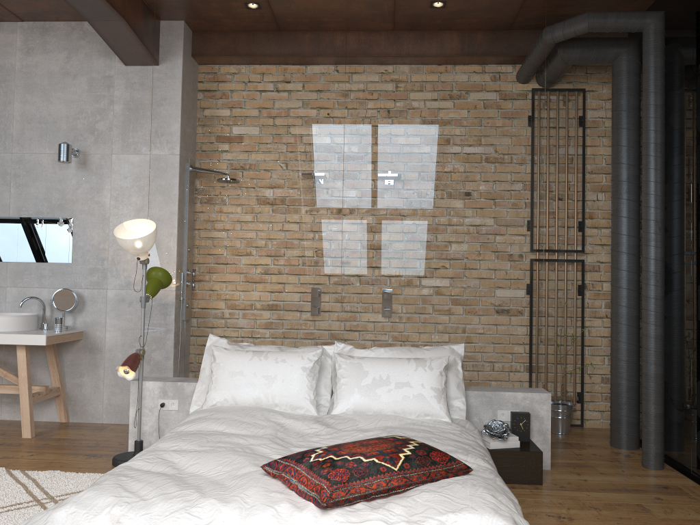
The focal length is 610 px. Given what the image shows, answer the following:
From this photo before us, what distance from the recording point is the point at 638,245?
4.55 metres

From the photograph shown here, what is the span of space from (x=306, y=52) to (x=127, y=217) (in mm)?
2027

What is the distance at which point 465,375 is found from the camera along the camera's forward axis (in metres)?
4.21

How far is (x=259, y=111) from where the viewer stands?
4.37 meters

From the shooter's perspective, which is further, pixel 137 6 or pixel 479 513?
pixel 137 6

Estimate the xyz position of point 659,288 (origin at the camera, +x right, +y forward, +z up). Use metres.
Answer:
(2.06, 4.04, -0.18)

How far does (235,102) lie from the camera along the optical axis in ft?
14.4

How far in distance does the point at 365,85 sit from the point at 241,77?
897 millimetres

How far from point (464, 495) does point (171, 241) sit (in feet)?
9.56

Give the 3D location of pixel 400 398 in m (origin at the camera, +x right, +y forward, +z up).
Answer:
(0.30, 3.60, -0.81)

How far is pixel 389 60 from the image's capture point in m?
4.33

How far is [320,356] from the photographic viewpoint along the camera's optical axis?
3.81m

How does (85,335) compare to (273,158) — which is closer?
(273,158)

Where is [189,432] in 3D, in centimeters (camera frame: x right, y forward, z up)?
(-84, 316, -89)

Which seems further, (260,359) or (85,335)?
(85,335)

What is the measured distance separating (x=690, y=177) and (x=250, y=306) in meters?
3.09

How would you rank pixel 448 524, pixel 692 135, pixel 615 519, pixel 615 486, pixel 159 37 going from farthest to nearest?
pixel 159 37 → pixel 692 135 → pixel 615 486 → pixel 615 519 → pixel 448 524

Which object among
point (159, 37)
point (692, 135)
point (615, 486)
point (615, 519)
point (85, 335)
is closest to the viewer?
point (615, 519)

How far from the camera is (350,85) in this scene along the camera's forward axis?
171 inches

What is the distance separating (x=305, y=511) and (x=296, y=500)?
0.38 ft

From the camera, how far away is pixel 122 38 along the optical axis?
466 centimetres

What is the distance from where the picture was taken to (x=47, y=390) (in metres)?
4.77

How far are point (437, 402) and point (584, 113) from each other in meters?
3.04
